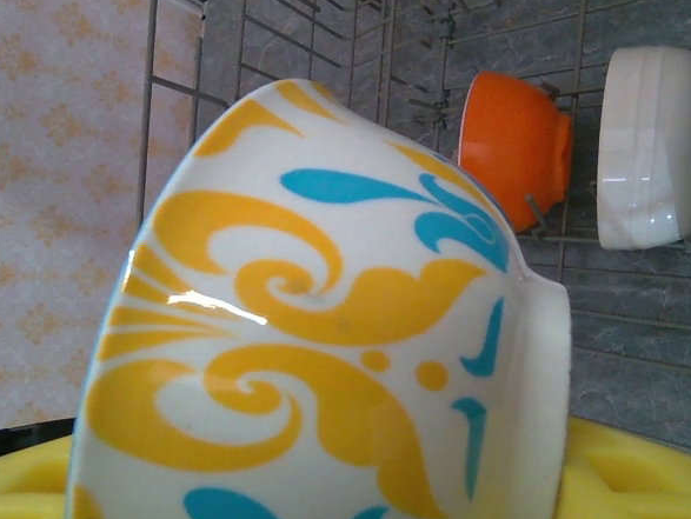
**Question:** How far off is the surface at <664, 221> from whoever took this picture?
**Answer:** The camera is 23.0 centimeters from the surface at <664, 221>.

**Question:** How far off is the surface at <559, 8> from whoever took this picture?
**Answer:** The camera is 36.8 centimeters from the surface at <559, 8>.

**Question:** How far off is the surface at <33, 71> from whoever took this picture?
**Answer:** The camera is 60.1 centimeters from the surface at <33, 71>.

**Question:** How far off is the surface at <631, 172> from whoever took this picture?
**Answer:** The camera is 22.2 centimeters from the surface at <631, 172>.

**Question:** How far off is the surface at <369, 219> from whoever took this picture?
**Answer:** The camera is 6.2 centimeters from the surface at <369, 219>.

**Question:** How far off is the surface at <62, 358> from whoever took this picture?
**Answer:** The camera is 67.7 centimeters from the surface at <62, 358>.

